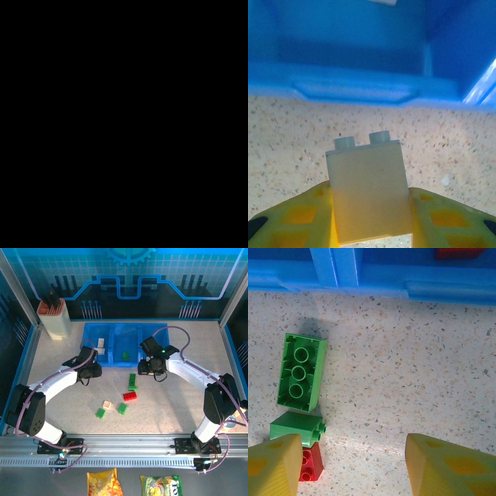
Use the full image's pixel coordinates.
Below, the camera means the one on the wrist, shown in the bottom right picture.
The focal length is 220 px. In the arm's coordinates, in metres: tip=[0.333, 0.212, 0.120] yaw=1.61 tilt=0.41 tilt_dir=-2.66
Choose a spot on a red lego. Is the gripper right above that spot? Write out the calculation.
Red lego: at (310, 463)
Going straight down, the gripper lands at: (374, 391)
Offset right in the image ≈ -0.057 m
Offset up in the image ≈ -0.064 m
Image right, in the arm's axes = (cos(yaw), sin(yaw)) = (cos(1.61), sin(1.61)) = (-0.039, 0.999)
Image up, in the arm's axes = (-sin(yaw), cos(yaw)) = (-0.999, -0.039)
Move = offset right · image right + offset up · image up = -0.057 · (-0.039, 0.999) + (-0.064) · (-0.999, -0.039) = (0.066, -0.054) m
Goal = tip + move = (0.333, 0.212) + (0.066, -0.054) = (0.399, 0.158) m
Length of the move = √(0.066² + (-0.054)²) = 0.085 m
Lined up (within 0.02 m)? 0.085 ≥ 0.02, so no
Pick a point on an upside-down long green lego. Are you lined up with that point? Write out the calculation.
Upside-down long green lego: at (301, 372)
Going straight down, the gripper lands at: (374, 391)
Offset right in the image ≈ -0.063 m
Offset up in the image ≈ 0.018 m
Image right, in the arm's axes = (cos(yaw), sin(yaw)) = (cos(1.61), sin(1.61)) = (-0.039, 0.999)
Image up, in the arm's axes = (-sin(yaw), cos(yaw)) = (-0.999, -0.039)
Move = offset right · image right + offset up · image up = -0.063 · (-0.039, 0.999) + 0.018 · (-0.999, -0.039) = (-0.016, -0.064) m
Goal = tip + move = (0.333, 0.212) + (-0.016, -0.064) = (0.317, 0.148) m
Length of the move = √((-0.016)² + (-0.064)²) = 0.066 m
Lined up (within 0.02 m)? 0.066 ≥ 0.02, so no
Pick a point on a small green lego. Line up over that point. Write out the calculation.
Small green lego: at (297, 427)
Going straight down, the gripper lands at: (374, 391)
Offset right in the image ≈ -0.063 m
Offset up in the image ≈ -0.028 m
Image right, in the arm's axes = (cos(yaw), sin(yaw)) = (cos(1.61), sin(1.61)) = (-0.039, 0.999)
Image up, in the arm's axes = (-sin(yaw), cos(yaw)) = (-0.999, -0.039)
Move = offset right · image right + offset up · image up = -0.063 · (-0.039, 0.999) + (-0.028) · (-0.999, -0.039) = (0.030, -0.062) m
Goal = tip + move = (0.333, 0.212) + (0.030, -0.062) = (0.363, 0.150) m
Length of the move = √(0.030² + (-0.062)²) = 0.069 m
Lined up before the move (within 0.02 m)? 0.069 ≥ 0.02, so no
